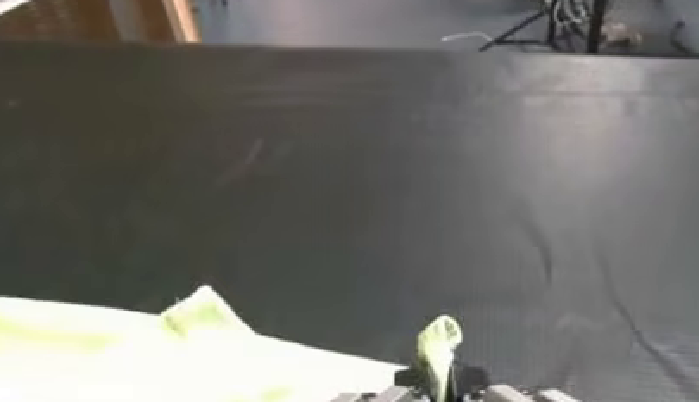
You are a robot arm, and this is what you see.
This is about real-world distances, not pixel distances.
(1) Measure the straight-line distance from the spot at pixel (670, 21) to the spot at pixel (377, 161).
Solution: roughly 269.9 cm
(2) How distant is the spot at pixel (618, 223) from the spot at pixel (168, 299)?
Solution: Estimated: 23.1 cm.
(3) Depth reading at the spot at pixel (601, 323)?
Solution: About 23.6 cm.
